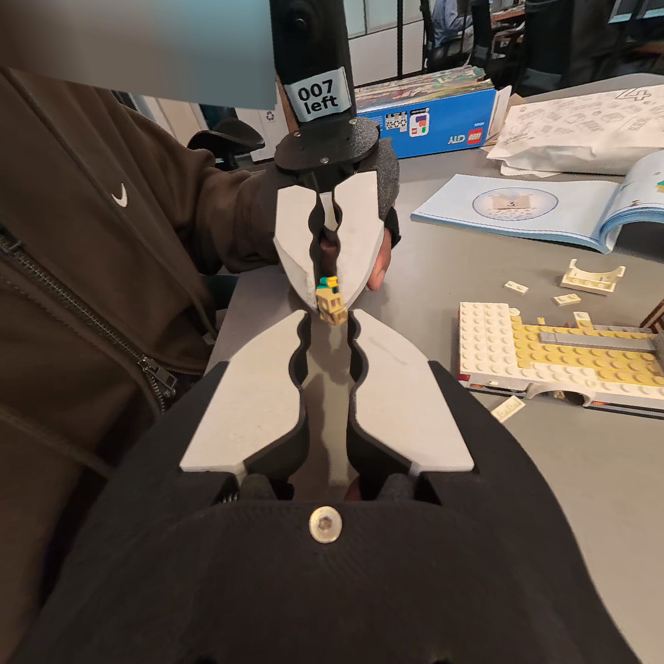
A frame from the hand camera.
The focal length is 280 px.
Input: camera to the open booklet near [521, 215] distance pls
Give it in cm.
Output: 30.5
Input: distance camera the blue box near [431, 126]
Give it in cm.
Output: 44.7
Input: How far is the green torso near [323, 282] from me, looking through this camera? Give it in cm.
Output: 14.2
Input: From this vantage point, how far off is the tan legs near [331, 309]? Give it in cm.
Output: 13.4
Input: dist the tan legs near [331, 309] to point [438, 77]? Give it in cm.
Output: 61.3
Input: Work out which of point [362, 218] and the paper bag near [592, 122] is closer to the camera.
Output: point [362, 218]
Input: Quick one: point [44, 239] or point [438, 77], which is farther out from the camera?
Output: point [438, 77]
Input: How far do you reckon the blue box near [431, 126] is from the paper bag near [592, 122]? Give it in cm.
Output: 20.7
